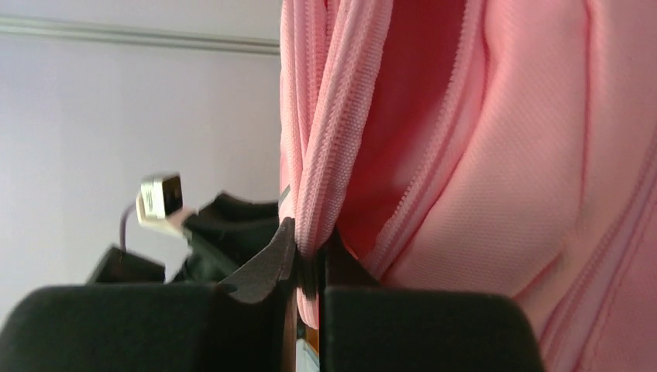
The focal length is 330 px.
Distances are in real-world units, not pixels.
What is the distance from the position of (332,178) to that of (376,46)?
0.040 m

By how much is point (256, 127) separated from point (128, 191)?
1.084 feet

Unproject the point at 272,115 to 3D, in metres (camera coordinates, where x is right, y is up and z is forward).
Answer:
(-0.139, 0.180, 0.872)

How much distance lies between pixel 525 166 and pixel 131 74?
34.65 inches

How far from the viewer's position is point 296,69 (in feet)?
0.360

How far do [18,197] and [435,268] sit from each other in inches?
35.06

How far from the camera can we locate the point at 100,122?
0.748 m

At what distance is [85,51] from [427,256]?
0.915m

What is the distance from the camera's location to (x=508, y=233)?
0.113 metres

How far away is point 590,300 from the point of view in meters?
0.127

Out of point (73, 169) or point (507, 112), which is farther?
point (73, 169)

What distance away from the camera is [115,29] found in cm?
75.2

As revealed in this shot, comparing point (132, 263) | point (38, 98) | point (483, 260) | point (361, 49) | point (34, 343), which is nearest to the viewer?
point (34, 343)

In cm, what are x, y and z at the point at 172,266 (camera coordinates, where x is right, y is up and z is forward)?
(-35.7, -19.3, 77.3)

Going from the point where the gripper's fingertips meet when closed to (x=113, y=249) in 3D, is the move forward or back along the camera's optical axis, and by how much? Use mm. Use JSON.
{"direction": "forward", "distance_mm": 180}

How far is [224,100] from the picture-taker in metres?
0.837

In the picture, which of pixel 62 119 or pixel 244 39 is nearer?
pixel 62 119

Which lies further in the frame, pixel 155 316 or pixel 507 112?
pixel 507 112

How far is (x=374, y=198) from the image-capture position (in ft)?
0.439

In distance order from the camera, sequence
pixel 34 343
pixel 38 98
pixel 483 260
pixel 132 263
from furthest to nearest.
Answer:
pixel 38 98 → pixel 132 263 → pixel 483 260 → pixel 34 343

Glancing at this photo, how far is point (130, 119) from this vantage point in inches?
30.21

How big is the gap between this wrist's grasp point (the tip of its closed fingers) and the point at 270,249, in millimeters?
46

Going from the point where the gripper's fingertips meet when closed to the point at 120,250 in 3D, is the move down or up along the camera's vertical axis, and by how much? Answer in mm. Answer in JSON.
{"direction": "down", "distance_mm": 48}

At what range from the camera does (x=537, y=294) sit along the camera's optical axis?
0.410 ft

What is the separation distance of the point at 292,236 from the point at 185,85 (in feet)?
2.662

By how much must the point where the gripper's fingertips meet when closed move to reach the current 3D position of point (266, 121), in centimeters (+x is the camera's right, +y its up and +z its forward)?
(-14.8, 18.2, 71.7)

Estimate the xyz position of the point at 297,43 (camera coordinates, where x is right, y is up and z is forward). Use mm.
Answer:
(-9, 45, 108)
